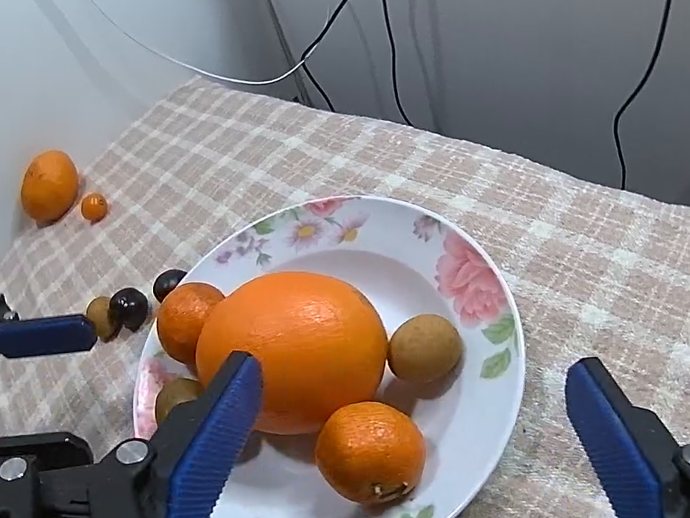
Q: Reading this image like a line of Arabic text, which would you reach first, the green-brown fruit at [426, 348] or the large orange at [315, 334]?
A: the green-brown fruit
Q: Which way would a fan aimed from the large orange at [315, 334] at the green-brown fruit at [426, 348] push the air, left or right as seen by the camera?
A: right
